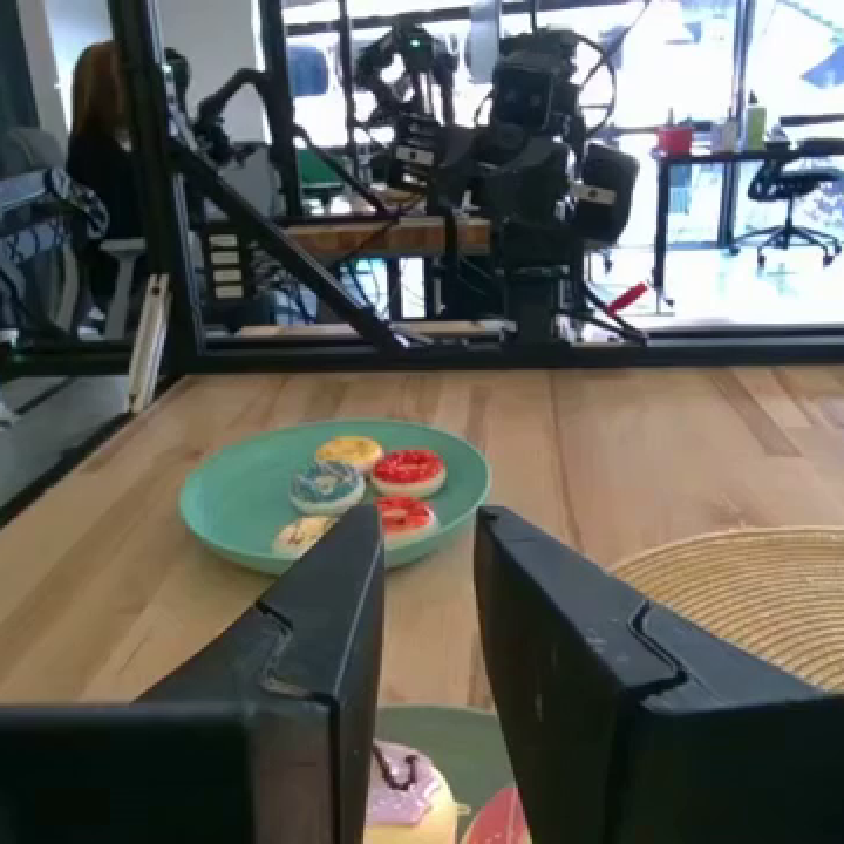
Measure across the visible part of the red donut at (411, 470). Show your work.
Actual size ~ 4.5 cm
Edge pixels: (373, 473), (444, 473)
Size in the image = 444 - 373 = 71 px
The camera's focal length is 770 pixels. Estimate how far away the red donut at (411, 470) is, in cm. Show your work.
Distance from the camera = focal length * actual size / size in the image = 770 * 4.5 / 71 = 48.8 cm
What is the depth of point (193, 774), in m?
0.03
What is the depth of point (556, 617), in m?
0.07
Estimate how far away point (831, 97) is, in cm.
360.4
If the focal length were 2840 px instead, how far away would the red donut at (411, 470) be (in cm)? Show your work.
Distance from the camera = focal length * actual size / size in the image = 2840 * 4.5 / 71 = 180.0 cm
